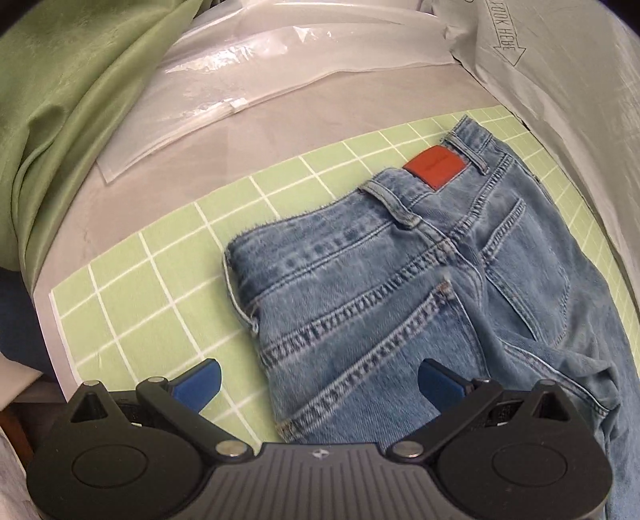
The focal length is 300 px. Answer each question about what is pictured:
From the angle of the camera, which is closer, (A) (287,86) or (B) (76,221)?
(B) (76,221)

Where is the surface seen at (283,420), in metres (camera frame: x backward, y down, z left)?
(-0.157, 0.073, 0.022)

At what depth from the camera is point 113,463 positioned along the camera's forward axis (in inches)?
1.78

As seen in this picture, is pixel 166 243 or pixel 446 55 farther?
pixel 446 55

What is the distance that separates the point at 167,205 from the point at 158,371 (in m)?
0.122

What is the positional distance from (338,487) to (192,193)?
21.7 cm

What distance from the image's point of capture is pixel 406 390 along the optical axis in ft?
0.551

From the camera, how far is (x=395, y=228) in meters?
0.205

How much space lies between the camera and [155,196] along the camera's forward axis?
197 mm

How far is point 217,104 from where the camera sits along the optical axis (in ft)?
0.761

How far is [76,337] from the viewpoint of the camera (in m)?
0.153

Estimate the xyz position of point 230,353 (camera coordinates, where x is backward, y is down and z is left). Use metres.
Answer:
(-0.175, 0.039, 0.056)

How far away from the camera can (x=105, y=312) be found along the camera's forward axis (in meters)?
0.164

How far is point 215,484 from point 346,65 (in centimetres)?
41.6

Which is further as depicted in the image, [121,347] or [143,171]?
[143,171]

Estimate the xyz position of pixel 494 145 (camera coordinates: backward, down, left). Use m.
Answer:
(-0.259, -0.160, -0.190)

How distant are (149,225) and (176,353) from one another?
9.7 centimetres

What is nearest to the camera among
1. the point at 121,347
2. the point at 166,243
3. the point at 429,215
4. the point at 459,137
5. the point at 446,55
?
the point at 121,347

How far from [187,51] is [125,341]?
0.301 metres

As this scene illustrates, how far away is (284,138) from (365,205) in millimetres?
102

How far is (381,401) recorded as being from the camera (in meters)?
0.165

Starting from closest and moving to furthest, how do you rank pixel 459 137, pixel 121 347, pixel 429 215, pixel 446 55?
pixel 121 347, pixel 429 215, pixel 459 137, pixel 446 55

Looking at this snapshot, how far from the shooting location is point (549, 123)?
13.55 inches
